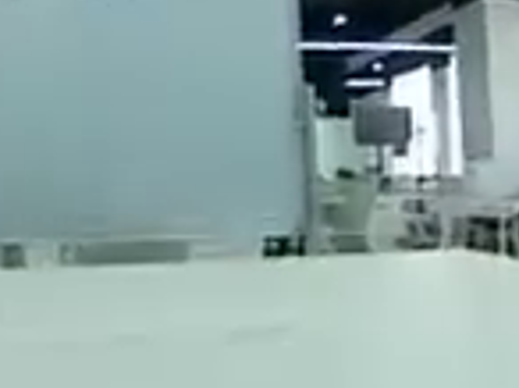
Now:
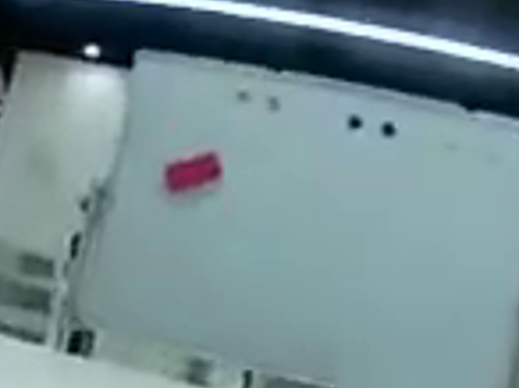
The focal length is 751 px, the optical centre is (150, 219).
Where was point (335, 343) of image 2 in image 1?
[125, 197]
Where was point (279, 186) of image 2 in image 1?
[32, 62]
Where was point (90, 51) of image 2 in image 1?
out of view
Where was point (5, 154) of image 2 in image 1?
out of view
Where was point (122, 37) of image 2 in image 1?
out of view
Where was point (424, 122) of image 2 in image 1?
out of view
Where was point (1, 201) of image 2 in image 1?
out of view
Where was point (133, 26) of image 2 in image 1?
out of view
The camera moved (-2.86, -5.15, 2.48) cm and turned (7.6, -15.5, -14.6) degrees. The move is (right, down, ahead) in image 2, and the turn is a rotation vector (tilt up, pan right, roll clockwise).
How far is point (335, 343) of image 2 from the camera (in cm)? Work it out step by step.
Match in image 1: (125, 197)
Lens distortion: too large to triangulate
Estimated depth: about 141.6 cm
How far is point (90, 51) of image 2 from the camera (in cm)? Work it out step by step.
Match in image 1: out of view, so can't triangulate
Estimated depth: about 551.5 cm
